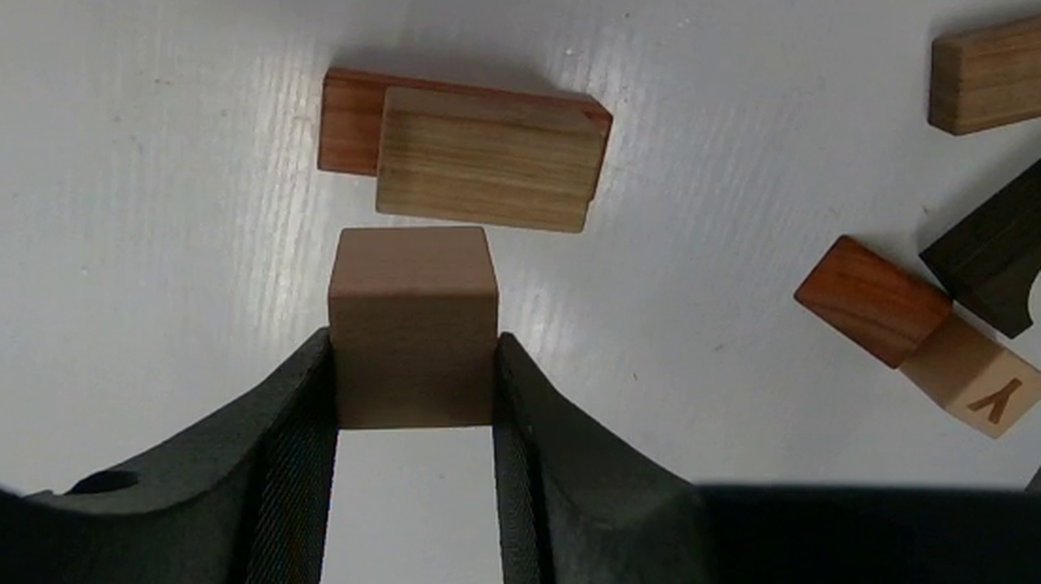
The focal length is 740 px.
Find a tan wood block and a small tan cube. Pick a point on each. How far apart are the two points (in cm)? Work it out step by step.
Tan wood block: pixel (962, 370), depth ≈ 26.6 cm
Small tan cube: pixel (413, 294), depth ≈ 12.9 cm
Difference across the image ≈ 19.7 cm
Depth difference = 26.6 - 12.9 = 13.7 cm
Straight-line distance = sqrt(difference across the image^2 + depth difference^2) = sqrt(19.7^2 + 13.7^2) = 24.0 cm
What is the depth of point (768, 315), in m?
0.28
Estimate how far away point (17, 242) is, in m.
0.25
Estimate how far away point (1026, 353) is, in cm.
29.5
